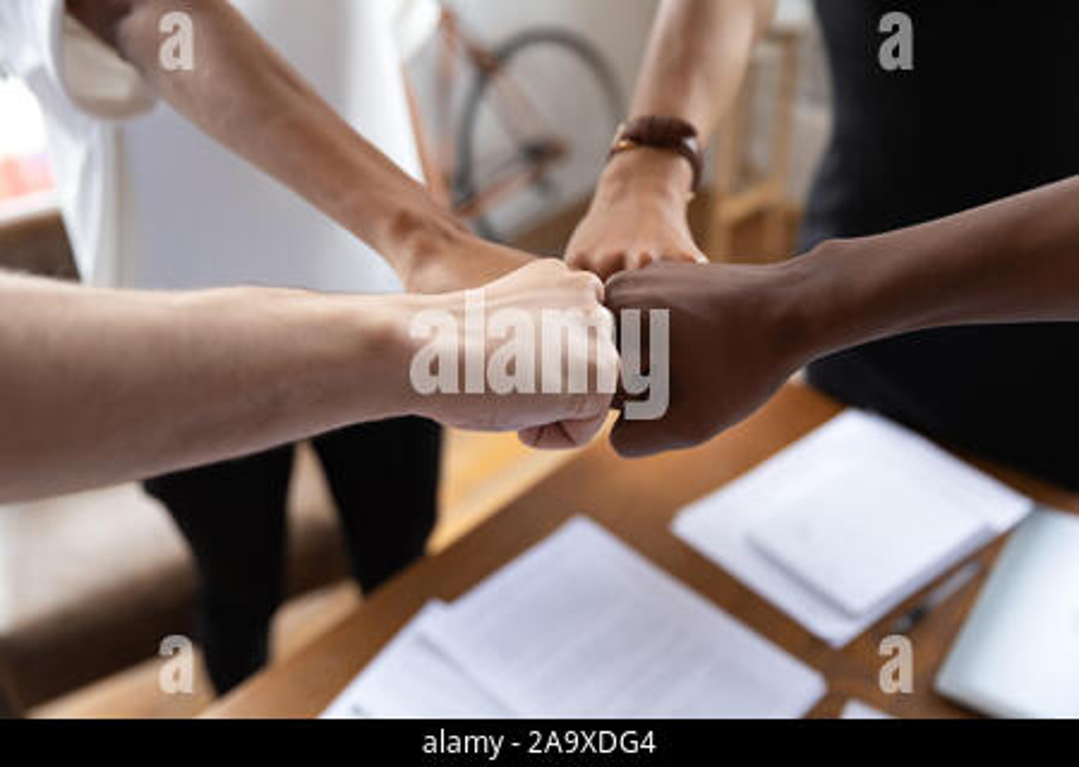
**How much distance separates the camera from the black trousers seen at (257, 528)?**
Somewhere near 189.5 centimeters.

